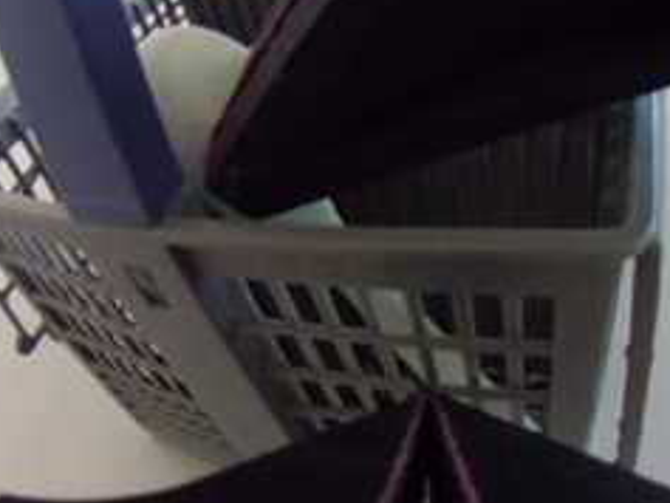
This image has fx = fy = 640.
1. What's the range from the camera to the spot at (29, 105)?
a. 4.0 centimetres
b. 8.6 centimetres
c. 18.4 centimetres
b
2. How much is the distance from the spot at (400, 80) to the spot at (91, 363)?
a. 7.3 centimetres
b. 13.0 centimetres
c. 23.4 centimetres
b
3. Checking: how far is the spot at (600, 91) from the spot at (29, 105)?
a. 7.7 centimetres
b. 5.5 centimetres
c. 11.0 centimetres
a
